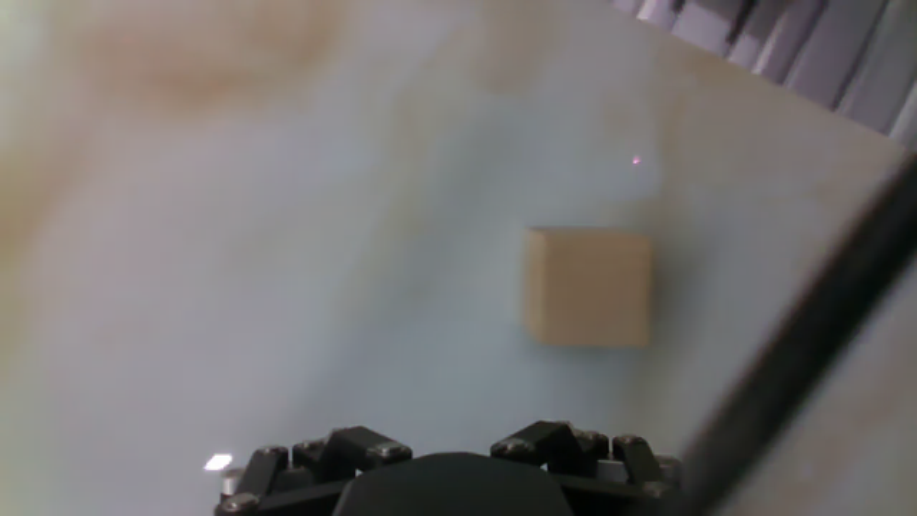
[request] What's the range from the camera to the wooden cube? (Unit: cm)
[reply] It's about 28.1 centimetres away.
